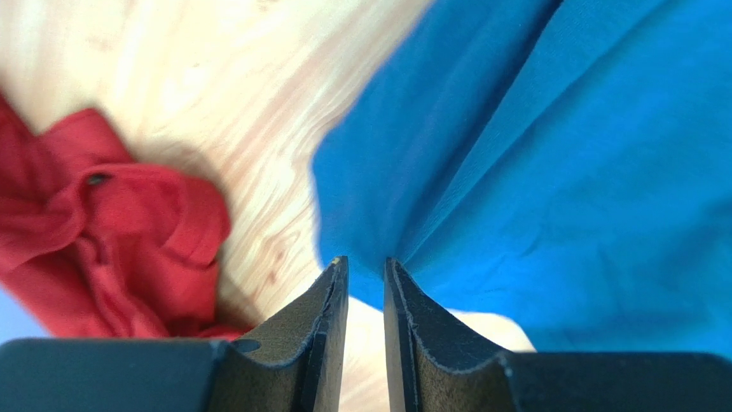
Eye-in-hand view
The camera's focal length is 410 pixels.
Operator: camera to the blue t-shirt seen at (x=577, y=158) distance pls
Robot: About 17.3 centimetres.
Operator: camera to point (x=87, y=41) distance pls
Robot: About 26.1 centimetres.
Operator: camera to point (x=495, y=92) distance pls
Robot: About 17.5 centimetres.
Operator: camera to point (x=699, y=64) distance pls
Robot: About 14.5 centimetres.
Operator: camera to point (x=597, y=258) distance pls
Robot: About 18.8 centimetres.
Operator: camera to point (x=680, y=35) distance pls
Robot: About 14.3 centimetres.
